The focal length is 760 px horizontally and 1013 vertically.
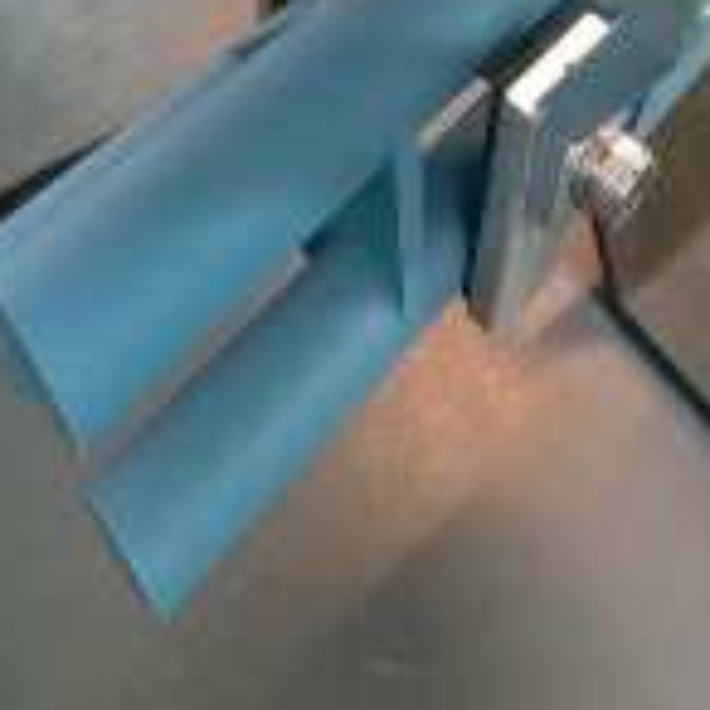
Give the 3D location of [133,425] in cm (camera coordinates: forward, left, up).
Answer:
(23.0, 6.7, -1.6)

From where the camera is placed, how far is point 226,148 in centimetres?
9.5

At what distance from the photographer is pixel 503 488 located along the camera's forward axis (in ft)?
0.735

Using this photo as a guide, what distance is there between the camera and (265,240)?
98mm

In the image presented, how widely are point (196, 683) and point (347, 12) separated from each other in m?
0.137

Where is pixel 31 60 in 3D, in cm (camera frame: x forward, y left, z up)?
(26.4, 11.4, 7.8)

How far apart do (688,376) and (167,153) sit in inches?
7.58

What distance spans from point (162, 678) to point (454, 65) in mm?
139

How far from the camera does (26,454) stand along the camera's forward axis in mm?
224

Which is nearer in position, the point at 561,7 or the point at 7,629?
the point at 561,7

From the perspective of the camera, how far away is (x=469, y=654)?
0.200 metres

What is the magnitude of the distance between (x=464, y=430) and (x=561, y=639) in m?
0.054

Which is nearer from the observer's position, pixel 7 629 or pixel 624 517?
pixel 7 629

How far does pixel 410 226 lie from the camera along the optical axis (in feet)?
0.389

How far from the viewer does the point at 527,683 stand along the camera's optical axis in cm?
19.7

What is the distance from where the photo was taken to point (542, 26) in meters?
0.127

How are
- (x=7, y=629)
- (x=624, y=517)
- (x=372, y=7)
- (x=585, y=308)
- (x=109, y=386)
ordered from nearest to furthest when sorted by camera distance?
(x=109, y=386) → (x=372, y=7) → (x=7, y=629) → (x=624, y=517) → (x=585, y=308)

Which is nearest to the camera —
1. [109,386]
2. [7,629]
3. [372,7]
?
[109,386]

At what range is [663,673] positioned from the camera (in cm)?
19.9

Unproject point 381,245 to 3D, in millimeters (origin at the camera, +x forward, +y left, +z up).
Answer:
(121, -4, 13)

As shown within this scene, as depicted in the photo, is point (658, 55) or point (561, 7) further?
point (561, 7)

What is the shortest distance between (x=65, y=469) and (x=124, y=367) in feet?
0.482

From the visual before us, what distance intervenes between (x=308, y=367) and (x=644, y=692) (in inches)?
5.19
